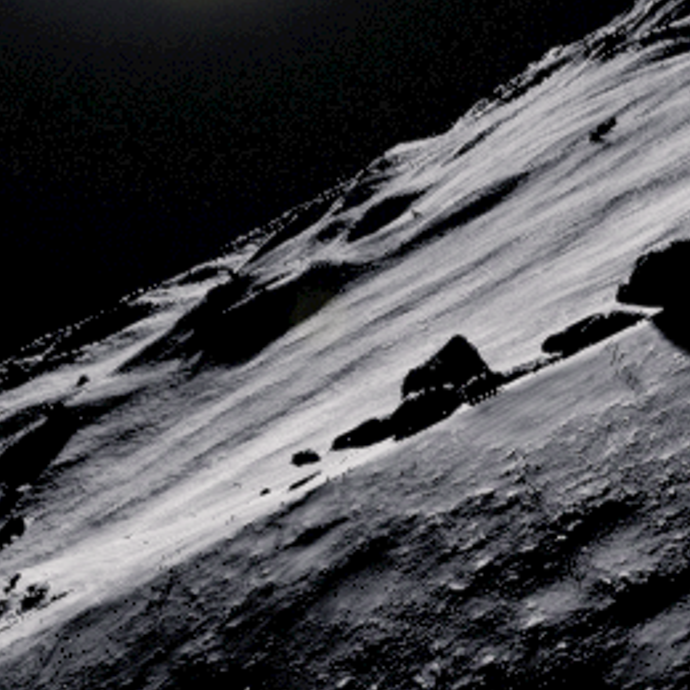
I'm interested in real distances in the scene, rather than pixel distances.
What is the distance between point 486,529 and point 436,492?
1.12m

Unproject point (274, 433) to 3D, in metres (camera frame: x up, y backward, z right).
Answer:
(-6.92, -62.38, -5.13)

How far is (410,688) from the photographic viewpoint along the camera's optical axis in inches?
206

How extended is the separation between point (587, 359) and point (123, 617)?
5822mm

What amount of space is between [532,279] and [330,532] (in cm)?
5823

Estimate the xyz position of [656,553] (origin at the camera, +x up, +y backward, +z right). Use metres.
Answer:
(-1.30, -5.04, 1.92)

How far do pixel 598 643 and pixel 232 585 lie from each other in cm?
457

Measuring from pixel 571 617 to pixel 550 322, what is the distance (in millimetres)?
41608

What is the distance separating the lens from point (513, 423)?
7920mm

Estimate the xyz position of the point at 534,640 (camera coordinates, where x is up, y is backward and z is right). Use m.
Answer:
(-1.82, -4.93, 1.16)

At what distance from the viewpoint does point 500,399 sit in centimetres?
862

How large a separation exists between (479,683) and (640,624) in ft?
3.46

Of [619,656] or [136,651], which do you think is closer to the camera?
[619,656]

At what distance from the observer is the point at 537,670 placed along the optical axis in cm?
471

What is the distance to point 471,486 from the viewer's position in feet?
23.7

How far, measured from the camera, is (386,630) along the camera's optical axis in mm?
5983

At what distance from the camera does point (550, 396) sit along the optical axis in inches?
314

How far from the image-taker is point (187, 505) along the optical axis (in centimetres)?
4987

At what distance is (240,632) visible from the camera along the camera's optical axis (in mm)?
7325
